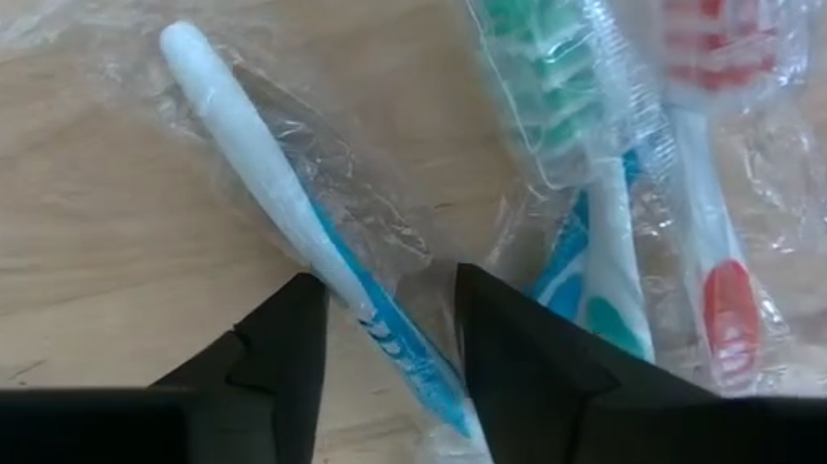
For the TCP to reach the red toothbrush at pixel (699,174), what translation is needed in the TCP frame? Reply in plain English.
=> 6.8 centimetres to the right, 2.1 centimetres up and 1.0 centimetres forward, gripper frame.
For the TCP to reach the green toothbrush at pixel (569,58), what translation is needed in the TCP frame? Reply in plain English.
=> 3.7 centimetres to the right, 4.5 centimetres up and 1.2 centimetres forward, gripper frame.
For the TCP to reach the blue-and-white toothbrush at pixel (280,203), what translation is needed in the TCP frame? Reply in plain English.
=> 2.2 centimetres to the left, 1.8 centimetres up and 0.0 centimetres back, gripper frame.
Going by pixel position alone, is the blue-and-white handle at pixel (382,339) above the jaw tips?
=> No.
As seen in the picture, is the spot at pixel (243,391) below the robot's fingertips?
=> Yes.
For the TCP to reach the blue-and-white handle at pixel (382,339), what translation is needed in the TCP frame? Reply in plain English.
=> 0.1 centimetres to the left, 0.9 centimetres down and 0.8 centimetres back, gripper frame.
